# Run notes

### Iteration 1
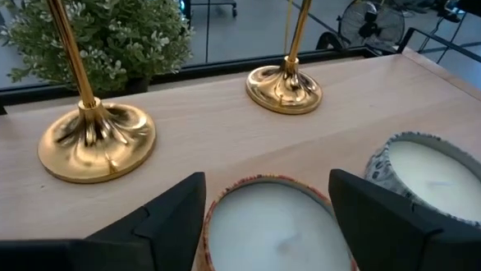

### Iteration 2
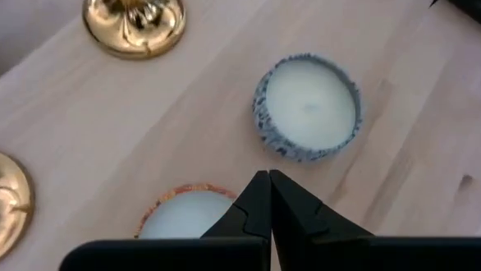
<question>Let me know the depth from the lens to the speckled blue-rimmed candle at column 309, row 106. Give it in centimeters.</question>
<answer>15.5 cm</answer>
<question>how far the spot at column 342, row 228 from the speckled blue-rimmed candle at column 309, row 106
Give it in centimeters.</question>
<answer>10.3 cm</answer>
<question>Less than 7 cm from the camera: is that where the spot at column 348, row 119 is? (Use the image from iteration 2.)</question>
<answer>No</answer>
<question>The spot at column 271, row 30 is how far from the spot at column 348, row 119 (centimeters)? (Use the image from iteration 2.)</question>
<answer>9.0 cm</answer>
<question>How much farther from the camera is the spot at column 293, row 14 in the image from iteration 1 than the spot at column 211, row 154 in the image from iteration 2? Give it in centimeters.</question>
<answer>309.1 cm</answer>
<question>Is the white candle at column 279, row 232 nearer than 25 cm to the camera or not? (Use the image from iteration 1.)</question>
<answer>Yes</answer>
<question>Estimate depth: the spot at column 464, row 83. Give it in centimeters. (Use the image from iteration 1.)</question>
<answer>28.1 cm</answer>
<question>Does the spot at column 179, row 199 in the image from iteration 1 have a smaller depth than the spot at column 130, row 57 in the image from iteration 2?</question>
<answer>Yes</answer>
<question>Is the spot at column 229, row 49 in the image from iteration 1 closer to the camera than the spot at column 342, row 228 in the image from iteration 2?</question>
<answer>No</answer>
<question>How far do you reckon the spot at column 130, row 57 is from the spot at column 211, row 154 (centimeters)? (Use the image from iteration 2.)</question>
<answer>8.2 cm</answer>
